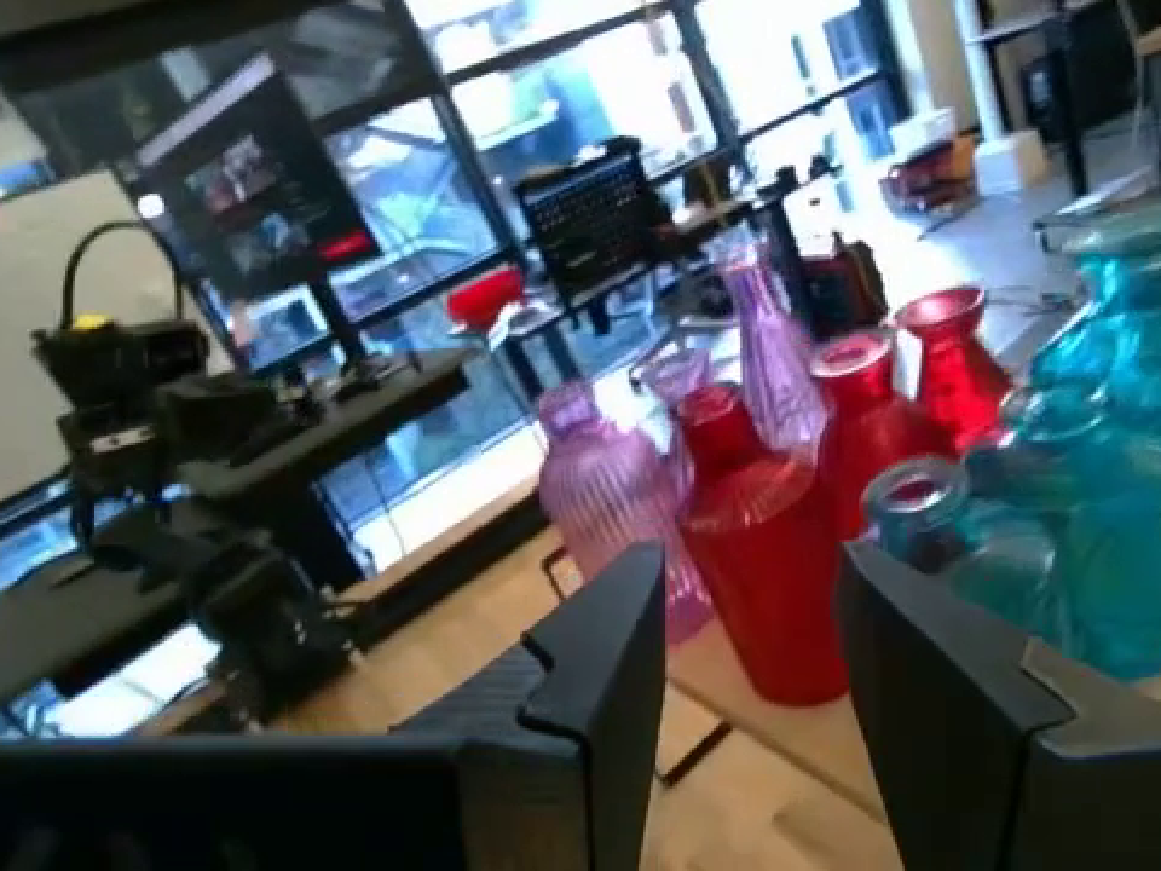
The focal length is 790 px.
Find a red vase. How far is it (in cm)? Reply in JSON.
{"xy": [758, 509], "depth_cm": 28.3}
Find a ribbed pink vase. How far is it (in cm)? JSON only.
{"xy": [780, 390], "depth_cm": 42.7}
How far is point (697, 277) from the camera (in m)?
4.01
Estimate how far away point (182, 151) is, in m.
1.37
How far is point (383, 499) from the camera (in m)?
3.65
